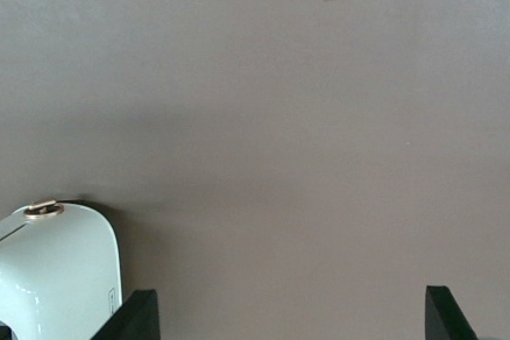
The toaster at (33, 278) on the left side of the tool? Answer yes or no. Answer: Yes
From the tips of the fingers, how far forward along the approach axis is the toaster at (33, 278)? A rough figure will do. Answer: 0.24 m forward.
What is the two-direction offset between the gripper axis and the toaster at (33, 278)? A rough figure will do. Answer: 0.26 m left, 0.10 m down.
